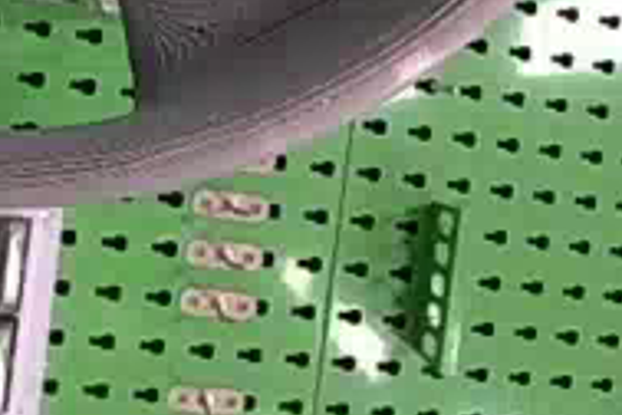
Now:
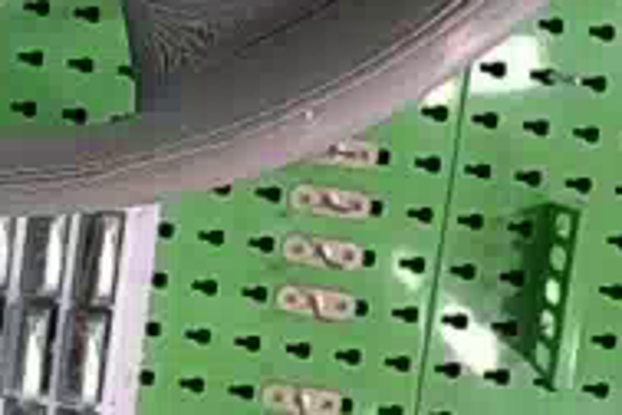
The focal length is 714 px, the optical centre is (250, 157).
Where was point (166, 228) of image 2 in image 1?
[69, 235]
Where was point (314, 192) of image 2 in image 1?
[215, 197]
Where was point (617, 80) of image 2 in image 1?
[490, 90]
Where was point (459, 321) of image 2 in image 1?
[353, 316]
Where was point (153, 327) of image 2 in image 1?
[56, 335]
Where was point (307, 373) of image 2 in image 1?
[211, 374]
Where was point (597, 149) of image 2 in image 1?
[473, 153]
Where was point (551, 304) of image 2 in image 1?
[436, 297]
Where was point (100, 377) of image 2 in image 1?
[6, 385]
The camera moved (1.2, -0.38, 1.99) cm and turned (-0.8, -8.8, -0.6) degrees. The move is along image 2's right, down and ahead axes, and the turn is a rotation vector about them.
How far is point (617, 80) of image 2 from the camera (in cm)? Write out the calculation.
Same point in image 1: (490, 90)
Lens distortion: small
Corrected for the turn = (490, 90) rotated by (0.8, 8.8, 0.6) degrees = (621, 78)
Shift in x = 621 - 617 = 4 px, too small to triangulate
Depth by eye ≈ 68.8 cm
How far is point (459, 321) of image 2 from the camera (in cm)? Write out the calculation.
Same point in image 1: (353, 316)
Lens distortion: small
Corrected for the turn = (353, 316) rotated by (0.8, 8.8, 0.6) degrees = (466, 313)
Shift in y = 313 - 321 = -8 px, too small to triangulate
Depth by eye ≈ 70.5 cm
